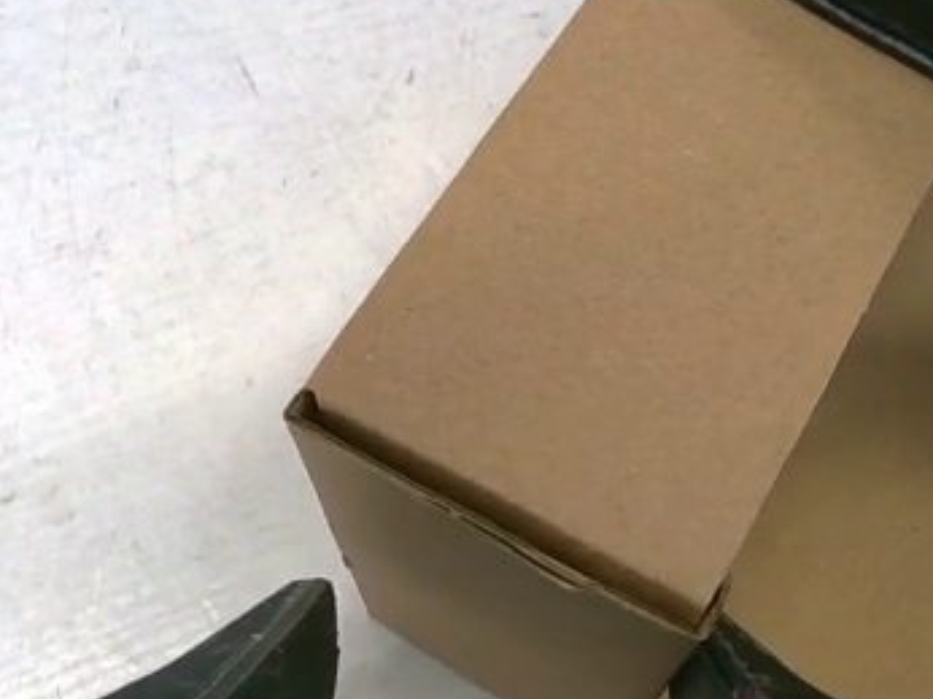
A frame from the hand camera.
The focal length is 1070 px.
sideways move to the box at (x=567, y=373) - 9 mm to the right
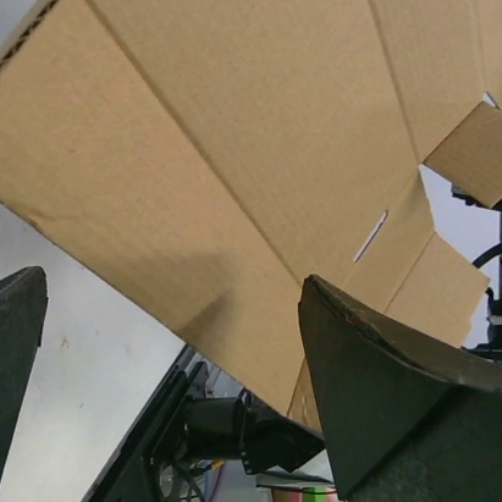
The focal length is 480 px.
sideways move to the paper box at (x=264, y=111) - 28 mm to the right
